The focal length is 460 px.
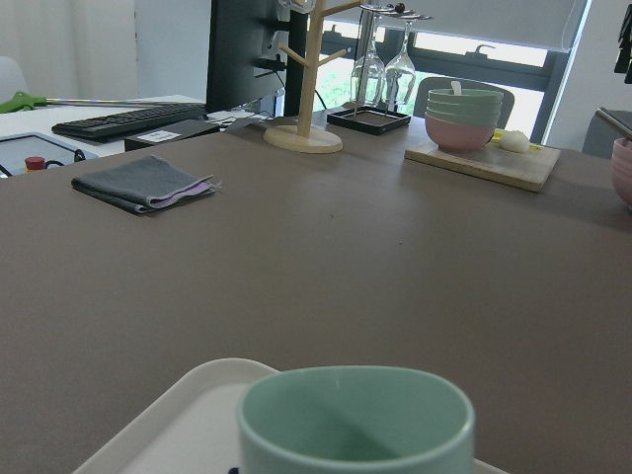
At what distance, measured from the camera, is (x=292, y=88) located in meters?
1.042

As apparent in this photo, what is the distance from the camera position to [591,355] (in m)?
0.364

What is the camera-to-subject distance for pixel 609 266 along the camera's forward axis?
0.520 metres

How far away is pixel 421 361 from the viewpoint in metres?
0.333

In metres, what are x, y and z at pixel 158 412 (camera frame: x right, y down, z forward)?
(-0.086, 0.094, 0.251)

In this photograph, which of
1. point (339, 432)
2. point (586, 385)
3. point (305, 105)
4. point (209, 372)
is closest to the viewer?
point (339, 432)

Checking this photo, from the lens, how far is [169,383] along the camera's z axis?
0.938 feet

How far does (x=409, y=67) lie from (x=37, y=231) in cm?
91.4

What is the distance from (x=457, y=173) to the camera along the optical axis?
79.0 cm

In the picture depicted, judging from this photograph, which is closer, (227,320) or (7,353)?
(7,353)

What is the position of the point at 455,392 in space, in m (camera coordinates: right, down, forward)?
(0.062, 0.068, 0.205)

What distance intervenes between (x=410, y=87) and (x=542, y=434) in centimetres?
98.3

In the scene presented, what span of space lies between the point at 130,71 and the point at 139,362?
7.042 feet

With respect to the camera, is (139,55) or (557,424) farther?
(139,55)

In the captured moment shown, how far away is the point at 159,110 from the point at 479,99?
87.5 centimetres

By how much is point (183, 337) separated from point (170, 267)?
0.100m

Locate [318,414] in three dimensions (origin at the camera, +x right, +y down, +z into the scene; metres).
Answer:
(0.001, 0.069, 0.182)

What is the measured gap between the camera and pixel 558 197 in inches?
28.69

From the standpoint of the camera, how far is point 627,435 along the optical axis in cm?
29.0

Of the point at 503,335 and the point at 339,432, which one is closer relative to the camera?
the point at 339,432

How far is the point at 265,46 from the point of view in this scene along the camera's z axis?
100.6 cm

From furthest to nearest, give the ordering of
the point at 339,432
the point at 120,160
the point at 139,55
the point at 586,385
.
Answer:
the point at 139,55, the point at 120,160, the point at 586,385, the point at 339,432

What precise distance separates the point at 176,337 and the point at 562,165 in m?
0.881
